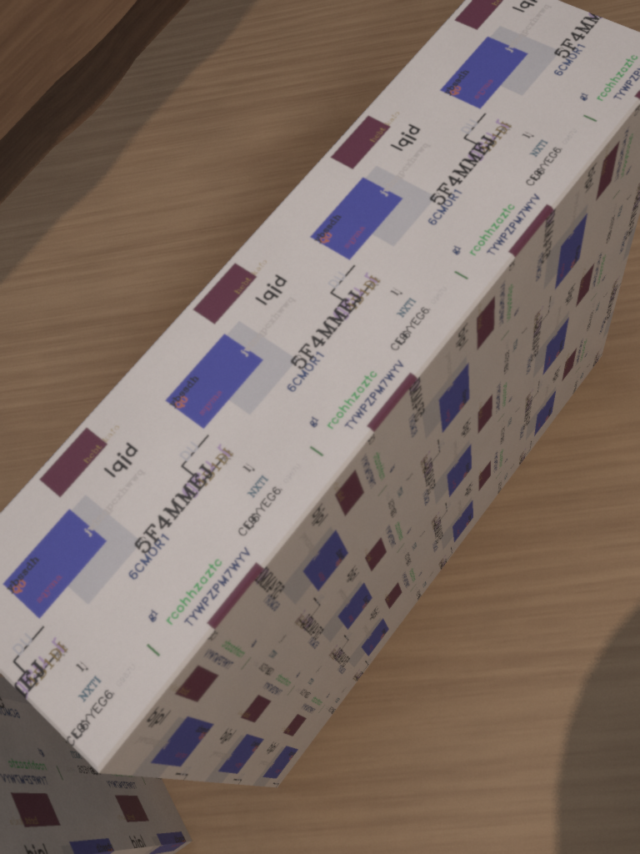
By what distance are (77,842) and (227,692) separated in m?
0.066

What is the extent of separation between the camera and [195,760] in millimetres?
213

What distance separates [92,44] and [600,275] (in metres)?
0.177

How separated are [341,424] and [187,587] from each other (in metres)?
0.047

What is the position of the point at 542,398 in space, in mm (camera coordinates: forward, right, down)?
(309, 80, -10)

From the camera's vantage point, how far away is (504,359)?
238 mm

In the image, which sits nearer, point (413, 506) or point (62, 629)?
point (62, 629)

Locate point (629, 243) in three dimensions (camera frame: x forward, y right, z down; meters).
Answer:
(0.283, 0.102, -0.061)

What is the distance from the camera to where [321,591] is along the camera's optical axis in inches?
8.66

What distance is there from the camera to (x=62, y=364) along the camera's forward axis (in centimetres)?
40.4

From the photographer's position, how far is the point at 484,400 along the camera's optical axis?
9.67 inches

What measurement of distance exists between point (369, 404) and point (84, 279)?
0.274 metres

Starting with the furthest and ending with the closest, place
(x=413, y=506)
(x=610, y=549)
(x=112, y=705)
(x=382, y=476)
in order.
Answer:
1. (x=610, y=549)
2. (x=413, y=506)
3. (x=382, y=476)
4. (x=112, y=705)

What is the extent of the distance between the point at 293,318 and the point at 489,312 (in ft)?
0.153

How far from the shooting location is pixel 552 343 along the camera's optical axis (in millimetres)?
273

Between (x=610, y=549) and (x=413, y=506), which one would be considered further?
(x=610, y=549)

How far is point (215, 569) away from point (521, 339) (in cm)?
11.3

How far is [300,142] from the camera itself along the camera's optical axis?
0.433 meters

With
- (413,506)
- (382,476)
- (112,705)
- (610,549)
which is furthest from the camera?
(610,549)

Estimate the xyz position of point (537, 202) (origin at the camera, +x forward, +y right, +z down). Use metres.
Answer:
(0.201, 0.051, -0.053)

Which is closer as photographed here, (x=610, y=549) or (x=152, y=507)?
(x=152, y=507)

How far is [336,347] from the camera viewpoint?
19.5cm

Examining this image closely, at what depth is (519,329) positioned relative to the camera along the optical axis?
0.233 meters
